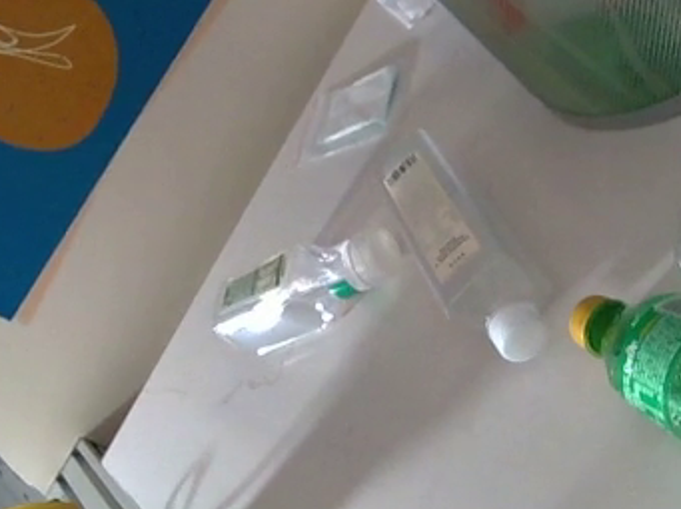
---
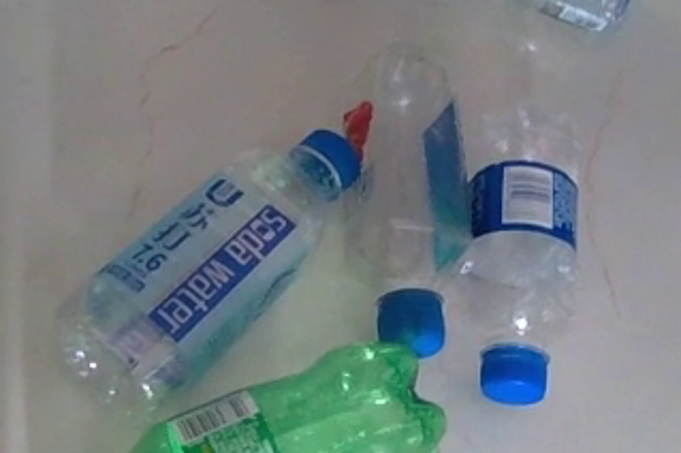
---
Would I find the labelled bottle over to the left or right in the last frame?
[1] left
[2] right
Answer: 1
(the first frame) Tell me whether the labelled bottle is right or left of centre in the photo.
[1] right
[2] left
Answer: 1
